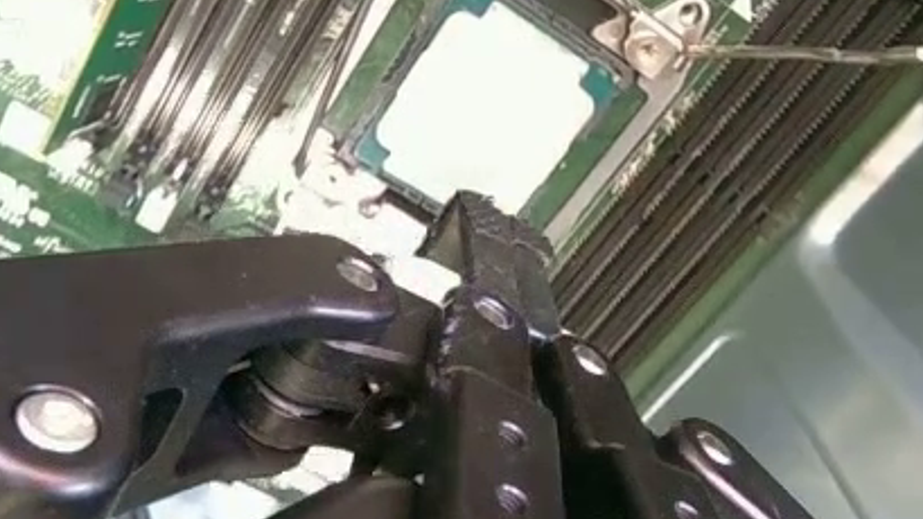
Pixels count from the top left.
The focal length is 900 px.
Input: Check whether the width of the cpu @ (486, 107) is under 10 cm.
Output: yes
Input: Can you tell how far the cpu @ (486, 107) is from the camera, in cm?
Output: Roughly 21.9 cm from the viewpoint.
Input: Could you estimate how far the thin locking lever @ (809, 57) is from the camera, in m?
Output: The camera is 0.205 m from the thin locking lever @ (809, 57).
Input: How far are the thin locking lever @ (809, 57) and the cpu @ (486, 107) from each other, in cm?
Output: The distance is about 7.5 cm.
